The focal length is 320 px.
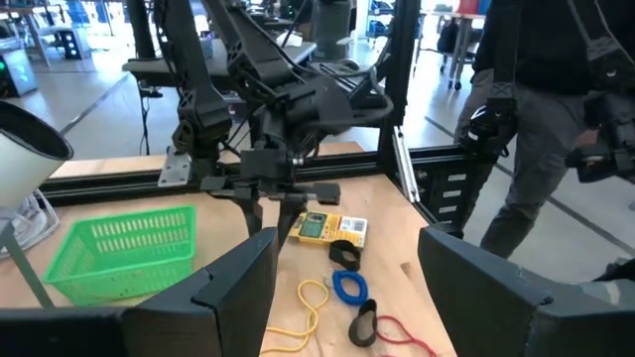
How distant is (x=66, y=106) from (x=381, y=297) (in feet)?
14.00

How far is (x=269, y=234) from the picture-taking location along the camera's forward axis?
98 millimetres

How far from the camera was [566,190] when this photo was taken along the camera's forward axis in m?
2.23

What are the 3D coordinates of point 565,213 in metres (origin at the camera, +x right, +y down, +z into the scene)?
(1.528, 0.199, 1.986)

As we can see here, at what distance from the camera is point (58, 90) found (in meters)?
3.94

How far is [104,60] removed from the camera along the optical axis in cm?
509.6

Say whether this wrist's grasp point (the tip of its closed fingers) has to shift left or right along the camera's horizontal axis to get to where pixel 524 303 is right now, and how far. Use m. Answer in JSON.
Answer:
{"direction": "right", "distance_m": 0.028}

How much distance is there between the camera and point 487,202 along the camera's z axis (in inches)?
81.72

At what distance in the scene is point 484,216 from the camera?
1937mm

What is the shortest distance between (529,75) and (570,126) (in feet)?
0.50

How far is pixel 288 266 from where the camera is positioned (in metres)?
0.44

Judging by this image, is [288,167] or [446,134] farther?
[446,134]

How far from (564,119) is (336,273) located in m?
0.64

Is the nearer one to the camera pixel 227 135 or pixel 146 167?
pixel 227 135

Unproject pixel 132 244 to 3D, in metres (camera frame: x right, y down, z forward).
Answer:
(-0.265, 0.088, 0.450)

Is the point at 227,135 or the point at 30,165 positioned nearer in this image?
the point at 30,165

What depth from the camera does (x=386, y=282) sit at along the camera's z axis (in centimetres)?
42.1

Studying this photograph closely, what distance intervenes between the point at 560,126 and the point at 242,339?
33.66 inches

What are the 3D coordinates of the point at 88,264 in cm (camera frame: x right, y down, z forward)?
(-30.4, 10.8, 41.8)

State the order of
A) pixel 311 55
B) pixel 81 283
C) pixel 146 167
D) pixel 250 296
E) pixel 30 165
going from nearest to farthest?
1. pixel 250 296
2. pixel 81 283
3. pixel 30 165
4. pixel 146 167
5. pixel 311 55

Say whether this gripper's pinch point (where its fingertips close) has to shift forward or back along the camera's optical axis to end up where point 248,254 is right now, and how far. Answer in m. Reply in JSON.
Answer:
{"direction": "back", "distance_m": 0.026}

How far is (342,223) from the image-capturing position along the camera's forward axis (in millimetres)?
505

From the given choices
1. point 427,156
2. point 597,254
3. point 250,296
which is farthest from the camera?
point 597,254

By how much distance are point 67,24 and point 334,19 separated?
13.317 ft

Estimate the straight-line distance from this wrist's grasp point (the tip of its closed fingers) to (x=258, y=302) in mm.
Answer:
39

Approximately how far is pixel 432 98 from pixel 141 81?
3625mm

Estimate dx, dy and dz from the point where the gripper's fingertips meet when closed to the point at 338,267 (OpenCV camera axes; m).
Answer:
(0.015, 0.098, 0.333)
